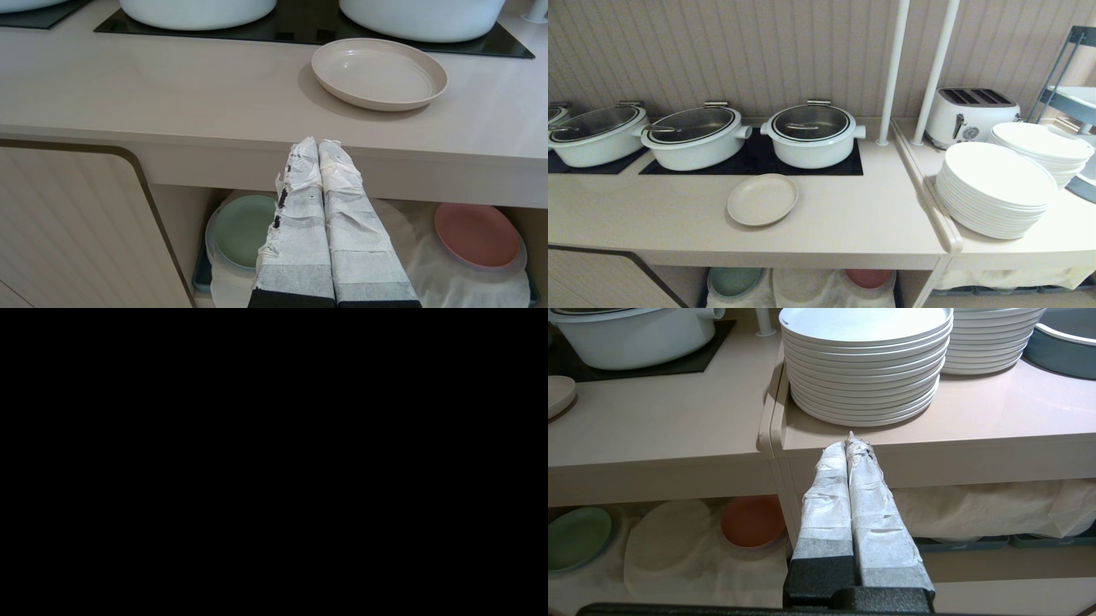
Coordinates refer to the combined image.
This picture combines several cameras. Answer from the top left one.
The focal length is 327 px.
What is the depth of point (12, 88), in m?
0.444
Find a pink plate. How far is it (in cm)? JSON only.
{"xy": [477, 234], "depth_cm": 78.7}
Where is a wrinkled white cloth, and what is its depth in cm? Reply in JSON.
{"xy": [469, 291], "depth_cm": 71.2}
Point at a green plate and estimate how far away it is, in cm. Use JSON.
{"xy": [242, 231], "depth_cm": 78.0}
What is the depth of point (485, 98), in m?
0.471
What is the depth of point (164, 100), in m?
0.436
